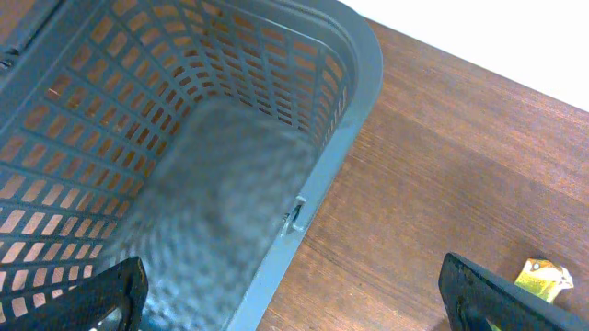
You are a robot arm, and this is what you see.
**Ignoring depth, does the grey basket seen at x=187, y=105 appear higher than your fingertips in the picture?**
Yes.

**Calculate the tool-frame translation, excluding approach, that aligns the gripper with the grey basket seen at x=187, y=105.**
Left by 175 millimeters and down by 51 millimeters.

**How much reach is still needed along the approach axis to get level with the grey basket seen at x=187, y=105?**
404 millimeters.

